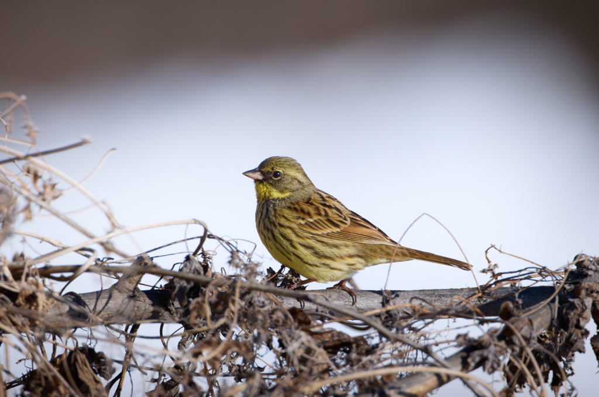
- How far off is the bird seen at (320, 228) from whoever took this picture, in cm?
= 34.1
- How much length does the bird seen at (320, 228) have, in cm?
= 14.8
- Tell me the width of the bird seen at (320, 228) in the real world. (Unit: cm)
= 5.9
